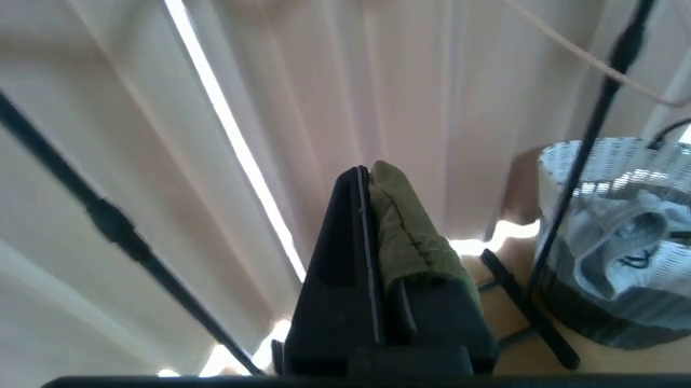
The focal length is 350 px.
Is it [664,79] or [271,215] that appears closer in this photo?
[271,215]

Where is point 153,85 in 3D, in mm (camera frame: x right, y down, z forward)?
(-263, -148, 499)

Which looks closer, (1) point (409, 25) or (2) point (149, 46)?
(2) point (149, 46)

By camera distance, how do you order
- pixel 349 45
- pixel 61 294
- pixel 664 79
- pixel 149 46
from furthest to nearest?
1. pixel 664 79
2. pixel 61 294
3. pixel 349 45
4. pixel 149 46

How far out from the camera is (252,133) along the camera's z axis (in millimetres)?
567

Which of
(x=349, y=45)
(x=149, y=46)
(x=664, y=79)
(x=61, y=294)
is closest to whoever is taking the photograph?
(x=149, y=46)

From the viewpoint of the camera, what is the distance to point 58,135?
0.475 meters

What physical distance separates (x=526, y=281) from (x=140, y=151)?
1062mm

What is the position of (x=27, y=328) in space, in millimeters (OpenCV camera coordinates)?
(-640, 283, 723)

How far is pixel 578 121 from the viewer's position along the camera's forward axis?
0.924m

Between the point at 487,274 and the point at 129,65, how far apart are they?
1.067 meters

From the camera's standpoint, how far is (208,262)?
0.789 m

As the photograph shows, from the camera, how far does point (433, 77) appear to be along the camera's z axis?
63.8cm

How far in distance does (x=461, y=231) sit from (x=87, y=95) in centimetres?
97.4

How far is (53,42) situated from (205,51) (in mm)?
173

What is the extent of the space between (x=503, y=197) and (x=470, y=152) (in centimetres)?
24.0

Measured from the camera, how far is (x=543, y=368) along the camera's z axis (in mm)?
913

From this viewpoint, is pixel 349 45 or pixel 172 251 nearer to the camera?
pixel 349 45

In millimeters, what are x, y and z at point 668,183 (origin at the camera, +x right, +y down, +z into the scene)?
(803, -16, 862)

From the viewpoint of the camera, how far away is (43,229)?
1.868 feet

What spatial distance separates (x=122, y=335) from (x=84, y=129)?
0.561 meters

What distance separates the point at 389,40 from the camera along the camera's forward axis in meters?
0.590

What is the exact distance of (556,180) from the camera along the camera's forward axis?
2.581 ft
